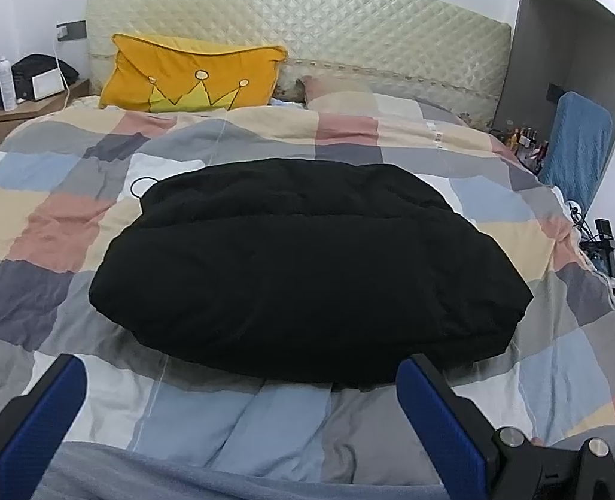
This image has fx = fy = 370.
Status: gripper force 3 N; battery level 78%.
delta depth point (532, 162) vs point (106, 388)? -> 44 inches
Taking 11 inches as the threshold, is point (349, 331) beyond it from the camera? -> Yep
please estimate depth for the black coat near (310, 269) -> 15 inches
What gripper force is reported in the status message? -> The reported gripper force is 3 N.
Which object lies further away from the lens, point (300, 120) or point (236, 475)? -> Point (300, 120)
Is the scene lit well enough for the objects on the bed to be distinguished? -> Yes, the scene is lit well enough for the objects on the bed to be distinguished clearly.
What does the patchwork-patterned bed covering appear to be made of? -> Woven fabric, possibly cotton.
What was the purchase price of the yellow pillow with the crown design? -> Cannot be determined from the photo.
